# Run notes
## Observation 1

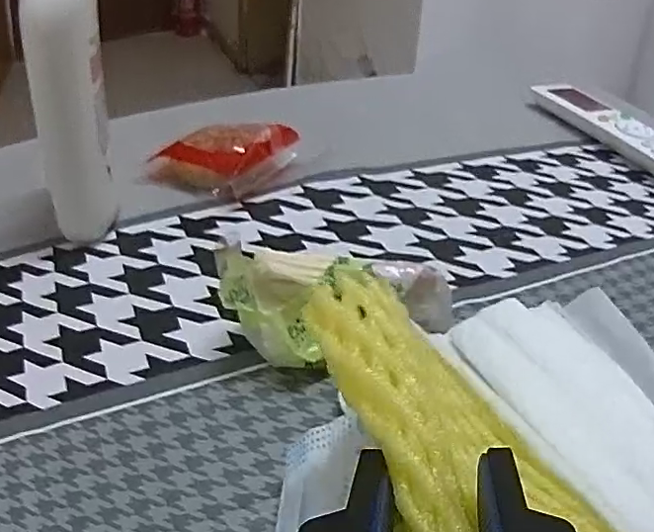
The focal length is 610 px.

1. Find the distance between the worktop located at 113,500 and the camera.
about 19 cm
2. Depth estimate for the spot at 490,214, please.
about 33 cm
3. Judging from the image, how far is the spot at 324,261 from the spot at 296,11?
about 197 cm
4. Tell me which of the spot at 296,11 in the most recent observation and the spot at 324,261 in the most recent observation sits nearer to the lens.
the spot at 324,261 in the most recent observation
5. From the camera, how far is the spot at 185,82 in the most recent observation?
about 272 cm
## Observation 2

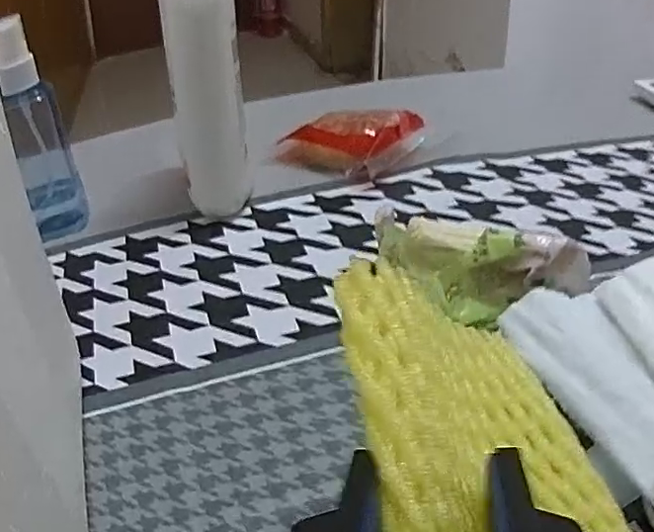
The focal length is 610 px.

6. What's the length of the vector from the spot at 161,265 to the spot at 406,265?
about 13 cm
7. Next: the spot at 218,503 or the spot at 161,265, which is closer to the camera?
the spot at 218,503
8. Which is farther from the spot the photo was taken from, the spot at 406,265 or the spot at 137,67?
the spot at 137,67
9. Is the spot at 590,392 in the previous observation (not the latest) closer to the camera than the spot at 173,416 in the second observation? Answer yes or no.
yes
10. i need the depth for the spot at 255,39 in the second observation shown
about 344 cm
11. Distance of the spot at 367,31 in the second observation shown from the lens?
about 269 cm
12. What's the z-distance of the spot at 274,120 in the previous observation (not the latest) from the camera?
about 43 cm
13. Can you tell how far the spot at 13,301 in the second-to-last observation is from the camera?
about 27 cm
